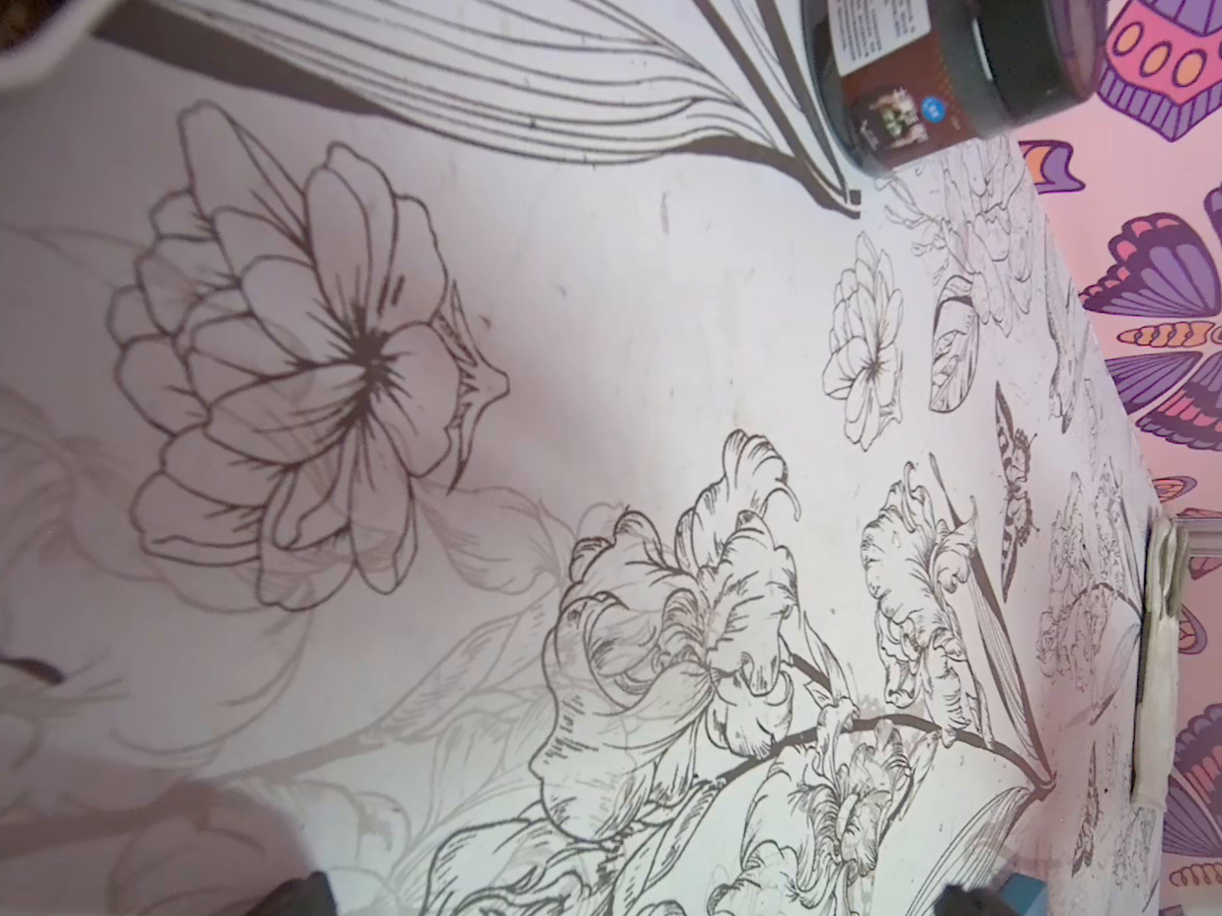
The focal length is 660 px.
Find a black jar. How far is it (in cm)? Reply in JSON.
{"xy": [950, 54], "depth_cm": 16.7}
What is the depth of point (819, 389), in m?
0.19
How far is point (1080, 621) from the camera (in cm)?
43.1
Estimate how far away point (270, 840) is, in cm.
9.1
